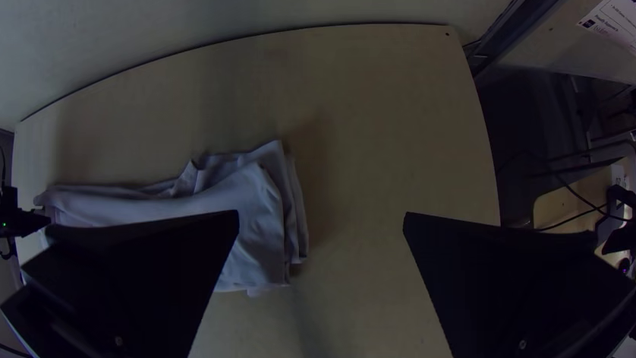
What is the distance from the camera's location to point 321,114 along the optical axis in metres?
0.35

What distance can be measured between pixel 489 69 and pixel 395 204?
19.41 inches

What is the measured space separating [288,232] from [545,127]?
1873 millimetres

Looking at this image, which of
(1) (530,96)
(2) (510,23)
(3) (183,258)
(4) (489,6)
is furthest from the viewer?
(1) (530,96)

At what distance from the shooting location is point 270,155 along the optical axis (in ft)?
1.00

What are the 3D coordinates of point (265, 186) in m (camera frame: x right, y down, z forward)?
(-0.059, 0.009, 0.291)

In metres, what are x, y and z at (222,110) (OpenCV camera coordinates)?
(-0.137, -0.096, 0.348)

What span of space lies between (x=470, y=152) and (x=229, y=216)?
360 mm

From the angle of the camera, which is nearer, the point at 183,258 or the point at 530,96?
the point at 183,258

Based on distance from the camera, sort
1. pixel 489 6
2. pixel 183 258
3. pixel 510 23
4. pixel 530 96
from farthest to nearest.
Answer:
pixel 530 96
pixel 510 23
pixel 489 6
pixel 183 258

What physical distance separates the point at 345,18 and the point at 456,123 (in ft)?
0.79

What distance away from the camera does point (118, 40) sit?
0.30 meters

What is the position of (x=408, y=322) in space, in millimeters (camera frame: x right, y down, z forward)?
(130, 214, 326)

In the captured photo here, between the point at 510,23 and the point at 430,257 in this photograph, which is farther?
the point at 510,23

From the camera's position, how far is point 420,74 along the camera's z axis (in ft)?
1.15

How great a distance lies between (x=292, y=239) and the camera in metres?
0.30

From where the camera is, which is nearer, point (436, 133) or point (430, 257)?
point (430, 257)

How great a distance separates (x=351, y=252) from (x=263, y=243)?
0.388ft

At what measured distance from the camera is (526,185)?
1.21 m

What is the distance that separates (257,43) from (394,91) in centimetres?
22.0

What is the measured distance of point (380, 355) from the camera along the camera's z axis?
32.2 centimetres

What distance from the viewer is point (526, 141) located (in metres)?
1.24

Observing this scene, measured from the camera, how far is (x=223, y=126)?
34.6cm
